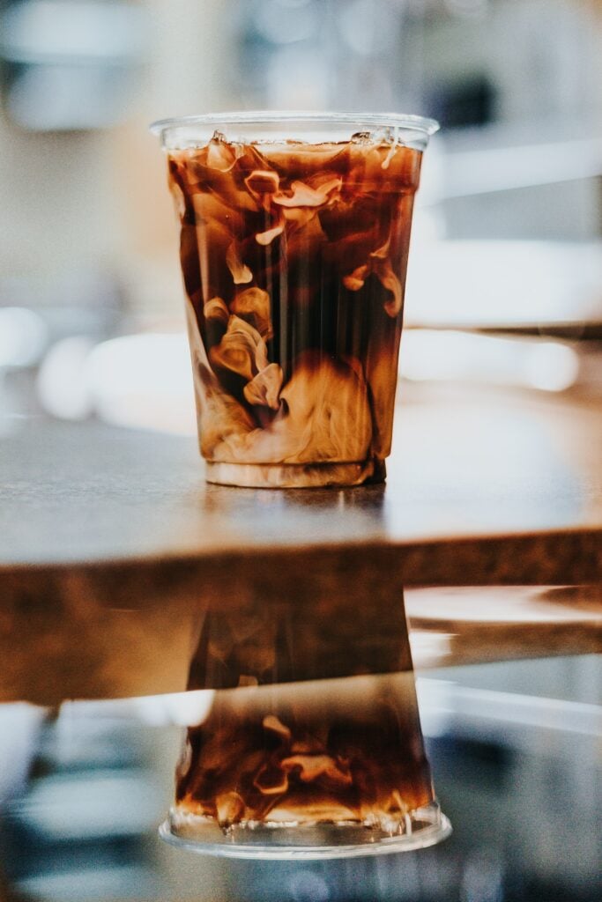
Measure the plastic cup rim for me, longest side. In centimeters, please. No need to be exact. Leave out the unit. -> 9
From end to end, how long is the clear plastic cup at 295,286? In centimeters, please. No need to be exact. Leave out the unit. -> 12
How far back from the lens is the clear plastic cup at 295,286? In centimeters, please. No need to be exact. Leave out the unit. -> 58
